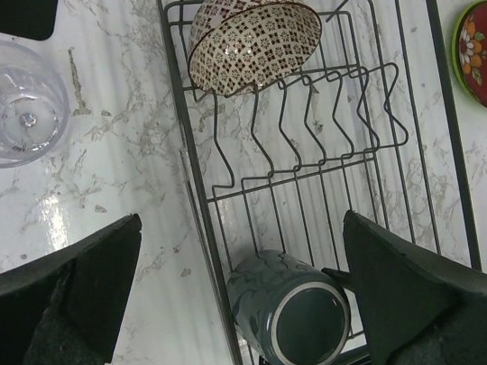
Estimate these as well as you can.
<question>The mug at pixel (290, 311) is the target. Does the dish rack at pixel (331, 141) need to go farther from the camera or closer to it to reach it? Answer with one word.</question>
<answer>closer</answer>
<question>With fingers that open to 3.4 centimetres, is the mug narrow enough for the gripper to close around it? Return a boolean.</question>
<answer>False</answer>
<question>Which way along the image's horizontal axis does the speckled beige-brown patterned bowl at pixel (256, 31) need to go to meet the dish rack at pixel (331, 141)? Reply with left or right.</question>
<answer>right</answer>
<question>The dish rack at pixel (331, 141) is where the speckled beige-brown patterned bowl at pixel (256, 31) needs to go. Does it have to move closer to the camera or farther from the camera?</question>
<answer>farther</answer>
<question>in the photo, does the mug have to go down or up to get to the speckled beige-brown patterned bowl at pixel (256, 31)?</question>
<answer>up</answer>
